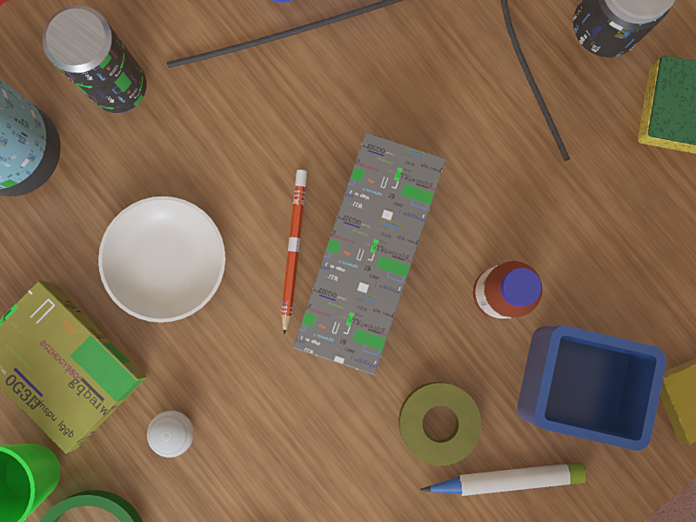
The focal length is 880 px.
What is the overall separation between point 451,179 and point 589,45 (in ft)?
0.57

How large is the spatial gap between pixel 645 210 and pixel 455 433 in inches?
10.55

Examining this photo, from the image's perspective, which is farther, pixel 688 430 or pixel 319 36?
pixel 319 36

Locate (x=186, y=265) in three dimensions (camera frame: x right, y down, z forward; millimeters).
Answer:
(-145, 4, 787)

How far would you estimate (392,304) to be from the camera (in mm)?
715

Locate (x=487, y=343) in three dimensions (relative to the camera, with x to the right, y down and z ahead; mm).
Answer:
(126, 74, 789)

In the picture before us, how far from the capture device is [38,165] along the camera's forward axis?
758mm

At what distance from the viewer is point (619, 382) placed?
785 mm

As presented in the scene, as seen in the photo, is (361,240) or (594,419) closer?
(361,240)

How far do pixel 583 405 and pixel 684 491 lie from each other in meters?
0.50

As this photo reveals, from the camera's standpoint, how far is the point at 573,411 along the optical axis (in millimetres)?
782

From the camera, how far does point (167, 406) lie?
2.561 ft

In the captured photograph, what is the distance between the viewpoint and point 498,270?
71.8cm

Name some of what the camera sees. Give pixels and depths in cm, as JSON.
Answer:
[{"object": "bottle", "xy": [508, 291], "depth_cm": 69.1}, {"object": "pencil", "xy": [293, 247], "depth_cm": 78.5}, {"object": "can", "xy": [94, 58], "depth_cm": 66.9}, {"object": "box", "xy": [369, 253], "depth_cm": 71.8}]

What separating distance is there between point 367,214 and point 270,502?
271 millimetres

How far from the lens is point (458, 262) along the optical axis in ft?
2.61

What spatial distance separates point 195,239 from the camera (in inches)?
31.03
